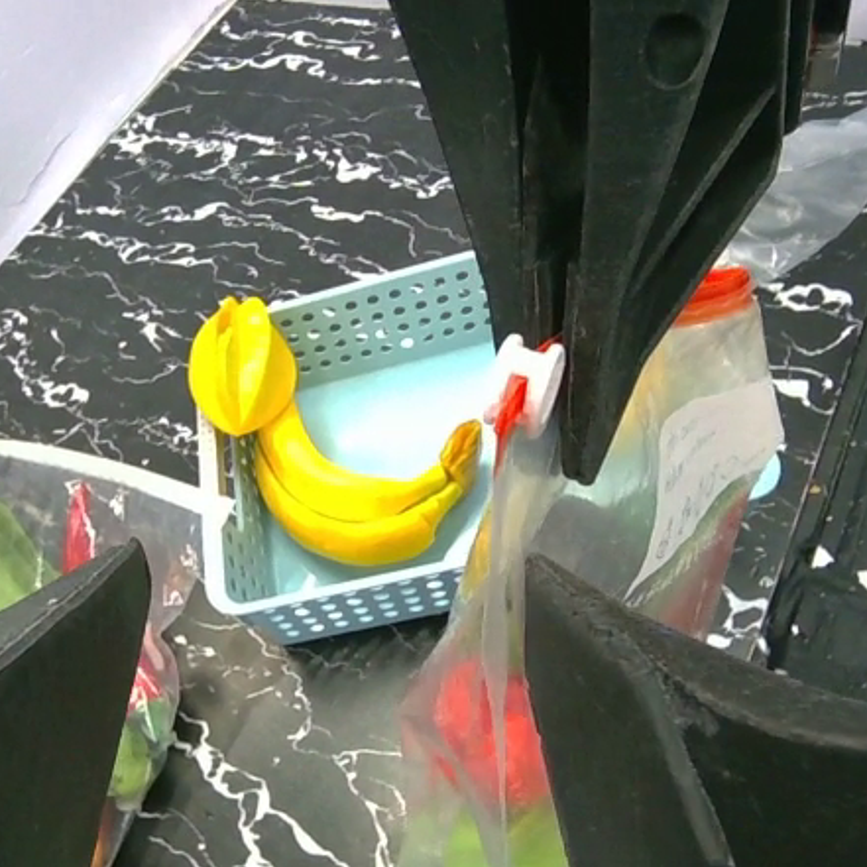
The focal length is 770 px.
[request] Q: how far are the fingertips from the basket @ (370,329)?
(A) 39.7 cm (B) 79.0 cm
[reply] A
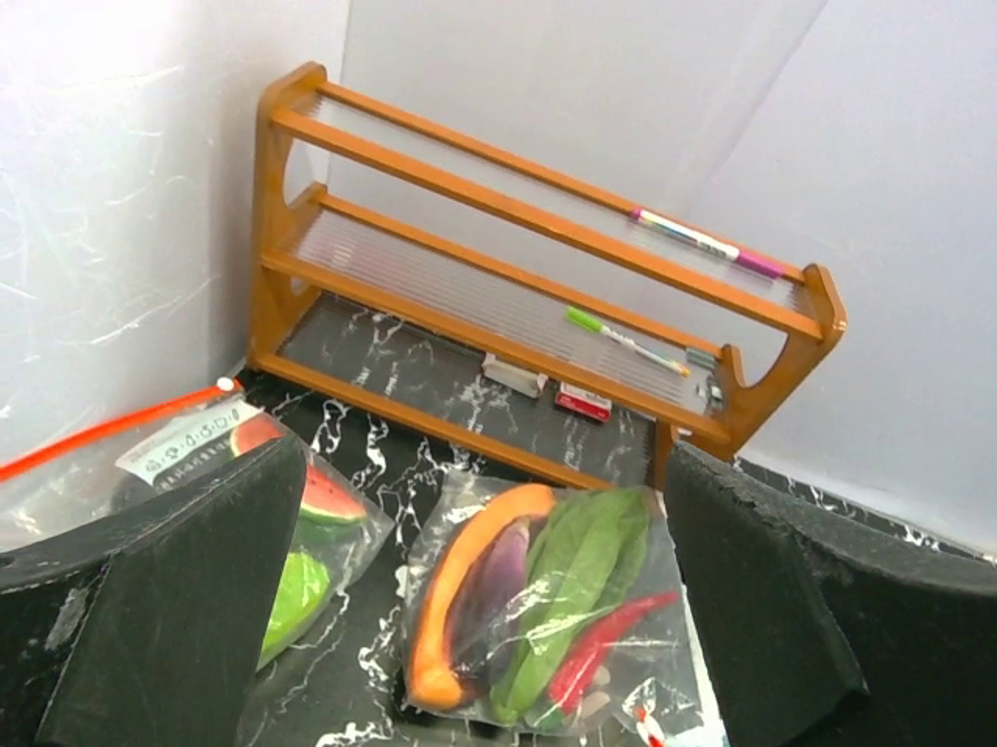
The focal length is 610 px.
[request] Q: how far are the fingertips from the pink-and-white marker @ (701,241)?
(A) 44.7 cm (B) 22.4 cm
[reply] A
